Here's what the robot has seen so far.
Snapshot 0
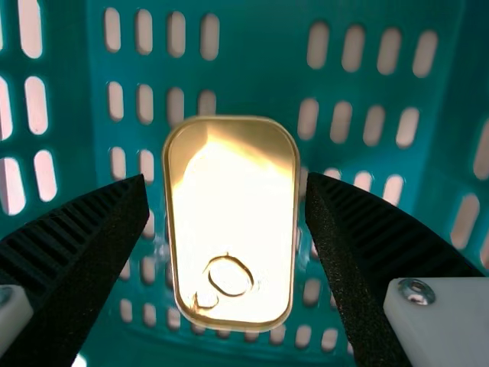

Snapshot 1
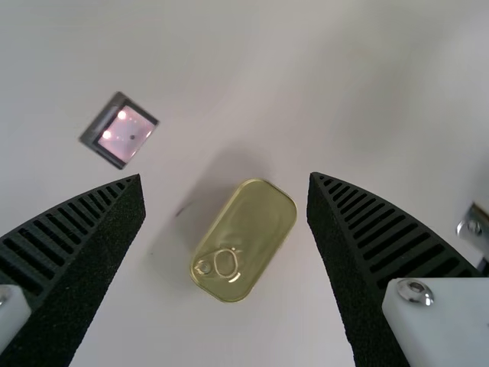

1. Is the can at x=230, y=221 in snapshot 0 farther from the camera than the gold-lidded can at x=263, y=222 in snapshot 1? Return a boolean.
False
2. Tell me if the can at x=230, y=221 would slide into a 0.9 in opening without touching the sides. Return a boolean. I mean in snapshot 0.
False
